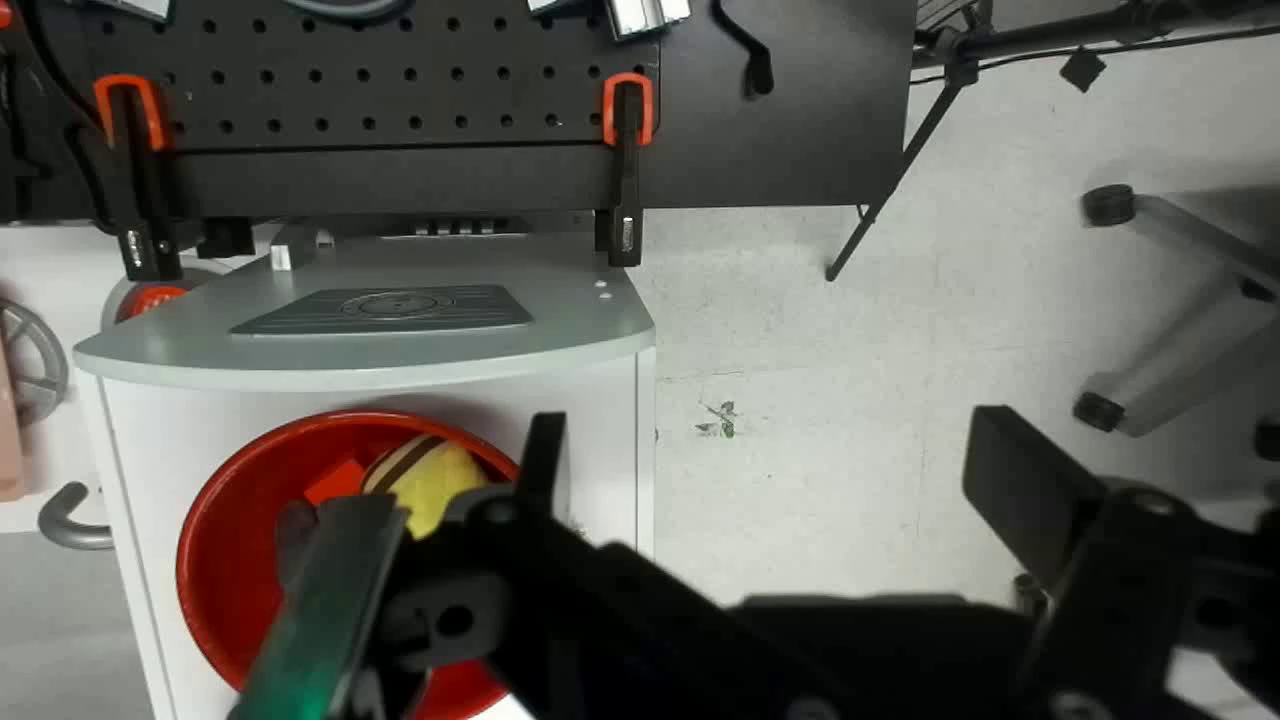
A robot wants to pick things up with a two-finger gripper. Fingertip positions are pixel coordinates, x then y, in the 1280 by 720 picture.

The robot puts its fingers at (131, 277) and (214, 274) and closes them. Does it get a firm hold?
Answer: No

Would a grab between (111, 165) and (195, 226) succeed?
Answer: No

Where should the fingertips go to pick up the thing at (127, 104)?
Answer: [[111, 184], [189, 180]]

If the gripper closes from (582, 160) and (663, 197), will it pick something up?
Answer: Yes

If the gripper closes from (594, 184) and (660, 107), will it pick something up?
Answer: No

